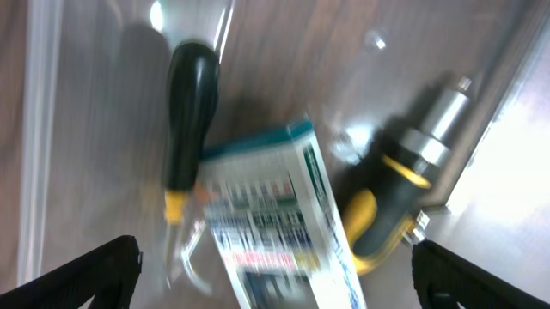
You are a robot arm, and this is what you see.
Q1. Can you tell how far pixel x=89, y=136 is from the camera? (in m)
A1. The camera is 0.202 meters from pixel x=89, y=136.

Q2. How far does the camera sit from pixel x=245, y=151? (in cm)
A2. The depth is 12.9 centimeters.

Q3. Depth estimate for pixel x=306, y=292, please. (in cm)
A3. I'd estimate 13.8 centimeters.

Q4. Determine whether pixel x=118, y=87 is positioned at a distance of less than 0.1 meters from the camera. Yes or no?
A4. No

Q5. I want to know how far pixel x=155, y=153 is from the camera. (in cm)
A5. 19.3 centimeters.

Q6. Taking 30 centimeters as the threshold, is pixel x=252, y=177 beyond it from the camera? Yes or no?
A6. No

